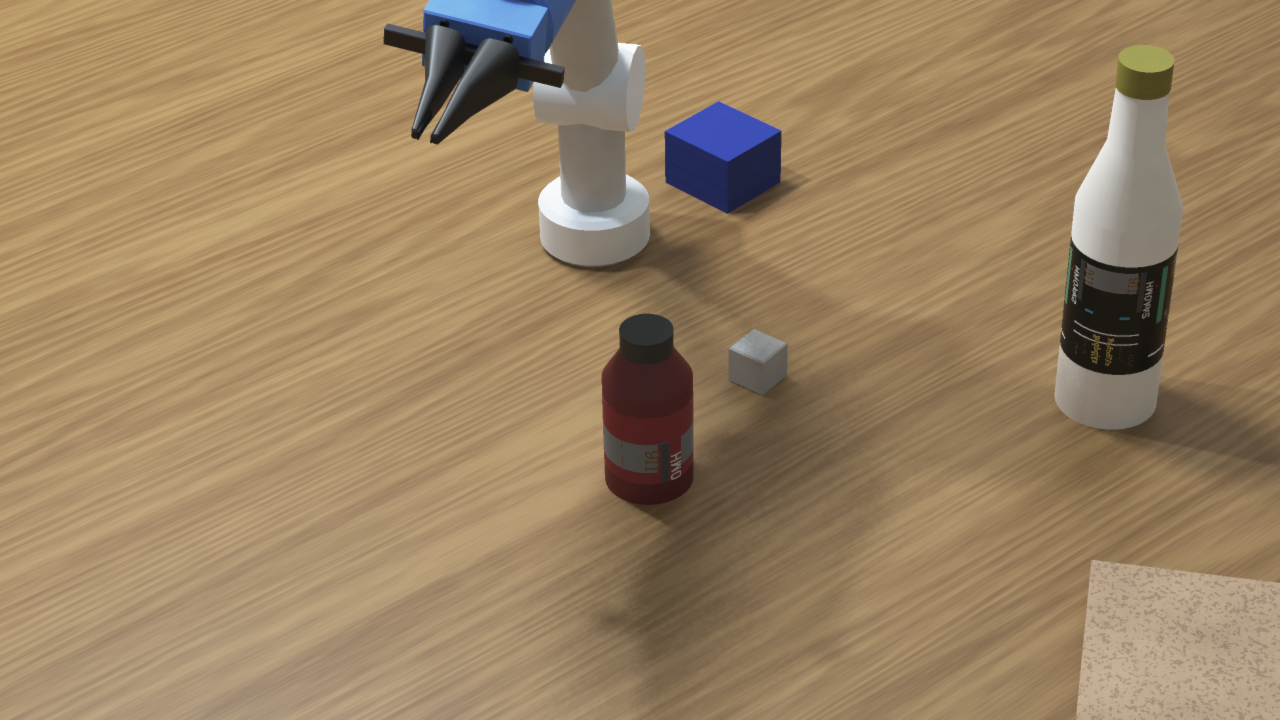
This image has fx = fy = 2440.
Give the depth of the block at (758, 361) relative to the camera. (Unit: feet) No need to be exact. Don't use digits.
five feet
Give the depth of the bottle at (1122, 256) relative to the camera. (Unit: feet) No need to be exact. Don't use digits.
four feet
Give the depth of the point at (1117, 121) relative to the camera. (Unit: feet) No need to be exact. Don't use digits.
four feet
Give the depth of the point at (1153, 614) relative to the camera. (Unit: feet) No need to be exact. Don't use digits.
four feet
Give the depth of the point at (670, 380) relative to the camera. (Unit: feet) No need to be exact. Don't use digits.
four feet
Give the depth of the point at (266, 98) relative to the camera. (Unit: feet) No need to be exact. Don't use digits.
six feet
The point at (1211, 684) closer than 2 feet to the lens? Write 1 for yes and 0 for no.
0
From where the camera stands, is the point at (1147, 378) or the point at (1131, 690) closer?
the point at (1131, 690)
